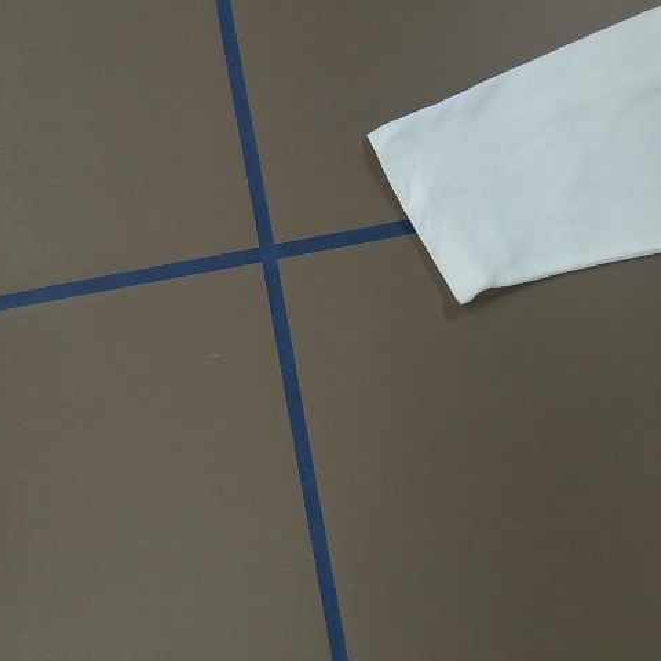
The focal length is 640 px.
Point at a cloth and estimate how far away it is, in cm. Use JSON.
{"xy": [643, 138], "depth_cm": 41.9}
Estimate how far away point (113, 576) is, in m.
0.407
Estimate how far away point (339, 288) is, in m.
0.417
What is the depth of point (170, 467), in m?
0.411
